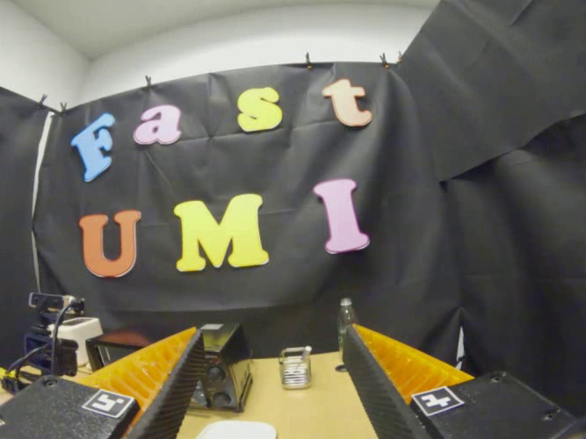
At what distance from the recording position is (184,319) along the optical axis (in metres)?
0.926

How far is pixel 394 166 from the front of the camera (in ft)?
3.577

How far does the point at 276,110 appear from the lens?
3.989 feet

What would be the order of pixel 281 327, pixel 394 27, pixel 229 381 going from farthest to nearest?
pixel 394 27
pixel 281 327
pixel 229 381

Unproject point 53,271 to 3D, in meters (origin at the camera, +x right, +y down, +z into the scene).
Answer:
(-1.123, 0.281, 0.958)

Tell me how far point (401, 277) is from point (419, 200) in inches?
13.50

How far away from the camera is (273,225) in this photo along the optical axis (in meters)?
1.076

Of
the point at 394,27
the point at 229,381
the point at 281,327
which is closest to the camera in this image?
the point at 229,381

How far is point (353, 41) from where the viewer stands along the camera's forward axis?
5.686 feet

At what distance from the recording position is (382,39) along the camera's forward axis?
1.739 m

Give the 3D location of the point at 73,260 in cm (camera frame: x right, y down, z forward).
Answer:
(-100.1, 21.3, 100.0)

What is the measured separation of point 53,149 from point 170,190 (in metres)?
0.918

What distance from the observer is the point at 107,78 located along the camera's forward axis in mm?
1890

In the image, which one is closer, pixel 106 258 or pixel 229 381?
pixel 229 381

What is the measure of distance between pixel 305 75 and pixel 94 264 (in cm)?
144.9

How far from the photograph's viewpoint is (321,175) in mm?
1116

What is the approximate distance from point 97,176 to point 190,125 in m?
0.541

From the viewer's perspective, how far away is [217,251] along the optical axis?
1.035m

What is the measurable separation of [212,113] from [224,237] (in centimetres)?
67.4

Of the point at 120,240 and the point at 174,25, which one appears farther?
the point at 174,25

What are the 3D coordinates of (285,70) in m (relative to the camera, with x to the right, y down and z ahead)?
(-0.026, -0.877, 1.285)

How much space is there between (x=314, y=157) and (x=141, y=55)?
2.218m

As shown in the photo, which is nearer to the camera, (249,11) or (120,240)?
(120,240)
